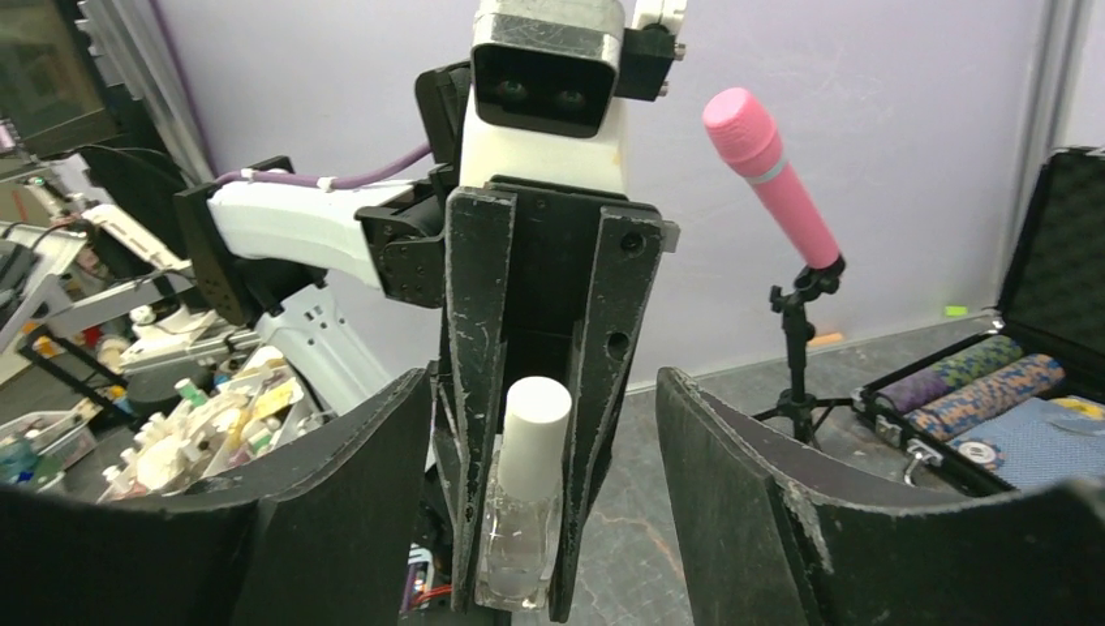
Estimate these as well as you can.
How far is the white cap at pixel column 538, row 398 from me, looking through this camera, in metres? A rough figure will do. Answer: It's roughly 0.14 metres from the lens.
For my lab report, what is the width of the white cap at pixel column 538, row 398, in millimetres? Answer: Approximately 15 millimetres.
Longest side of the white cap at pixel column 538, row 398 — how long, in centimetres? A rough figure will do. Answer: Approximately 3 centimetres.
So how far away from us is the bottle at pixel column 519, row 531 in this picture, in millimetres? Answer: I'd estimate 149 millimetres.
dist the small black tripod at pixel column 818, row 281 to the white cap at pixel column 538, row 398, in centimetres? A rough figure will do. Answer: It comes to 46 centimetres.
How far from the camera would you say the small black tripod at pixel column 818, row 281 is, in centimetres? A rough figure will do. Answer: Maybe 52 centimetres.
